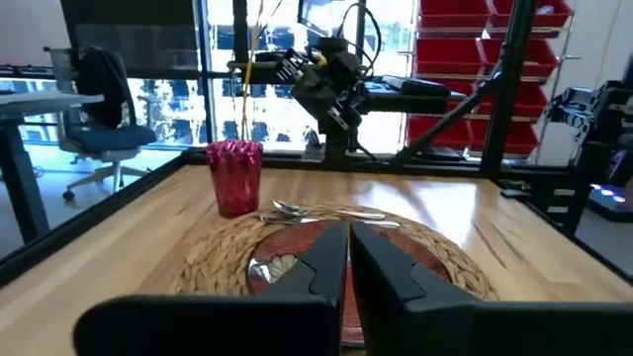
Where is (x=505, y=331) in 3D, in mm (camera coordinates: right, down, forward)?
(21, 17, 35)

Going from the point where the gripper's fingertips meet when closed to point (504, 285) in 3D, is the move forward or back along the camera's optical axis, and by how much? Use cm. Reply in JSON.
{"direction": "forward", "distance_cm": 26.7}

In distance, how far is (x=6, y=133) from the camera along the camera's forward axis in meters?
1.098

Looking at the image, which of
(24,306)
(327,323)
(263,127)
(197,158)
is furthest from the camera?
(263,127)

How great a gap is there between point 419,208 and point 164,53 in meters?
3.155

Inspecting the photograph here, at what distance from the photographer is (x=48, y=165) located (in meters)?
3.140

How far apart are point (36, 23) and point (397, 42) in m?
3.029

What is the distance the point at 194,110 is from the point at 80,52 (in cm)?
103.4

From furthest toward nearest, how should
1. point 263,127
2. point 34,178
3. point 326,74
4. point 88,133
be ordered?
point 263,127, point 88,133, point 34,178, point 326,74

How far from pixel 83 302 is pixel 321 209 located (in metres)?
0.335

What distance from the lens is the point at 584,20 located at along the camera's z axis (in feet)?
8.373

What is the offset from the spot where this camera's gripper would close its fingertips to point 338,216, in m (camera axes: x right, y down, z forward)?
(0.021, 0.037, 0.406)

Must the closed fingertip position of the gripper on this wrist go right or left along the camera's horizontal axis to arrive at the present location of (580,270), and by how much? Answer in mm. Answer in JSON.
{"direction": "right", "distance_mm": 323}

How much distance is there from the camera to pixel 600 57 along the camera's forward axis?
254.1cm

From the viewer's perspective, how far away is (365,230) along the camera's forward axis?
9.5cm

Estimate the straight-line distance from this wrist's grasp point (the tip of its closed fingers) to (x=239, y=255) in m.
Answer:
0.329

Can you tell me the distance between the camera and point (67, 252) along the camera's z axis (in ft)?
1.367

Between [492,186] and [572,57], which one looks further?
[572,57]

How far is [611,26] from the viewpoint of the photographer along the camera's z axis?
248.8 cm

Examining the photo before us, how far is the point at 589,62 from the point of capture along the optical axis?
2.588 m

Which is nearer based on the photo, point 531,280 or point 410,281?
point 410,281

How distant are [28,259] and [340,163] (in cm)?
56.4

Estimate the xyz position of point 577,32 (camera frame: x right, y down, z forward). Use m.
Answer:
(2.107, -1.217, 2.591)

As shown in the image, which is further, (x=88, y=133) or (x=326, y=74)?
(x=88, y=133)

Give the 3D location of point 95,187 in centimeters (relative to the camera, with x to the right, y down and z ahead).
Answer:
(-197.3, 5.6, 279.7)

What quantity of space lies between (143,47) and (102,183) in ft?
4.264

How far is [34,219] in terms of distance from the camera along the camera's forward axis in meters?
1.284
